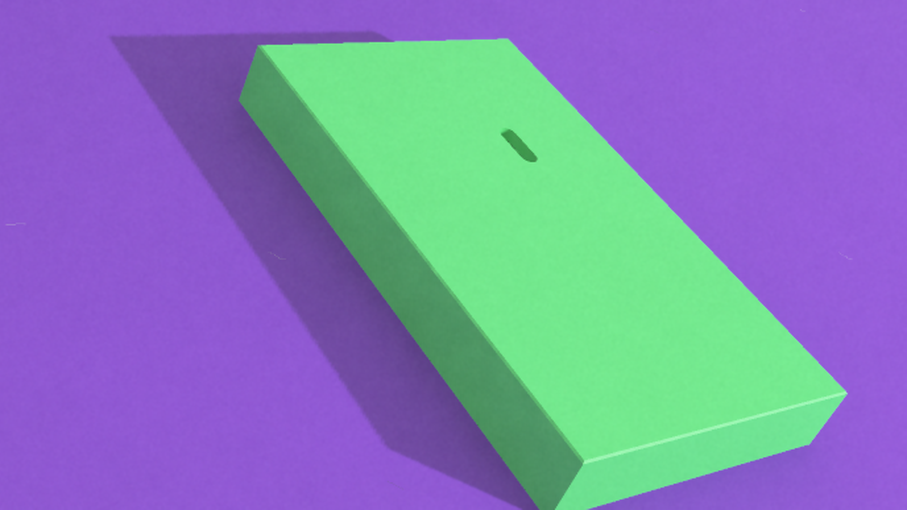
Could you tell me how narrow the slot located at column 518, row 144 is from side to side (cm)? 0.5
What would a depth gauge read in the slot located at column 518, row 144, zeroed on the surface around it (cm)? 0.4
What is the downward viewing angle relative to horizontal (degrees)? 35
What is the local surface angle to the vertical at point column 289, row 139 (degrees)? 0
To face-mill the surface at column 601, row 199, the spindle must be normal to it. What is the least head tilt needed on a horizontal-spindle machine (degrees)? 90
